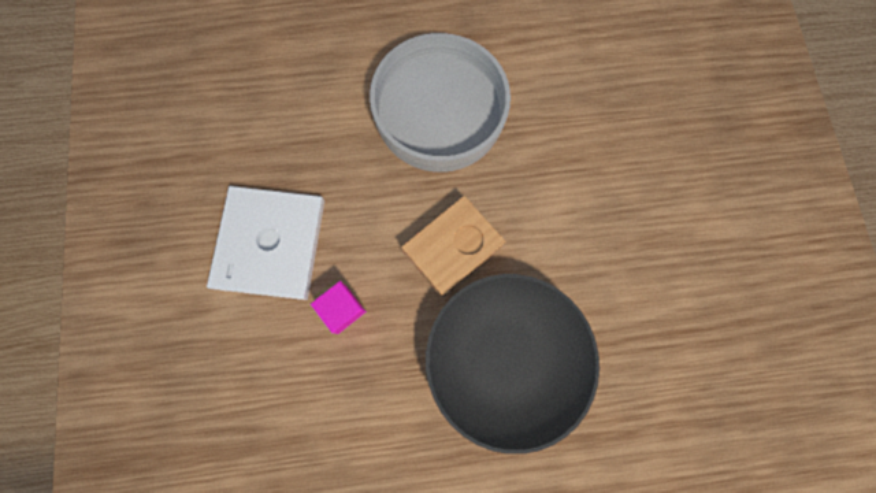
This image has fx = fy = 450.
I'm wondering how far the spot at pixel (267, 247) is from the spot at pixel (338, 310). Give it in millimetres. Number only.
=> 99
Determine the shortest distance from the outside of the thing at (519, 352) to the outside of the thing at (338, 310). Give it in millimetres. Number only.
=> 61
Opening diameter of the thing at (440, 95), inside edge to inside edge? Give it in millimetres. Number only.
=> 122
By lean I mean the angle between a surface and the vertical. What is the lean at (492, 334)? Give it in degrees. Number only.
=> 90
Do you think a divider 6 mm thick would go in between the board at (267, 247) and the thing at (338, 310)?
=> yes
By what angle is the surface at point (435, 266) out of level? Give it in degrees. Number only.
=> 0
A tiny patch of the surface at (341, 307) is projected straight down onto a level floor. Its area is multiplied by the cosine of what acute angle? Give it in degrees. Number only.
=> 0
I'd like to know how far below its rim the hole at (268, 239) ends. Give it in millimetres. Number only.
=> 10
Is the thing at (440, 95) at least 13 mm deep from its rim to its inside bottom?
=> yes
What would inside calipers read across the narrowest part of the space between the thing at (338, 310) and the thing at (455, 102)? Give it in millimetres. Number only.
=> 129
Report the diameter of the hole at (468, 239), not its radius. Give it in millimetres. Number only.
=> 27
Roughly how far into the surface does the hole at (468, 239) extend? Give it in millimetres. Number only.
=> 5
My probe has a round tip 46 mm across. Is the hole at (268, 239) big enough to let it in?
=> no
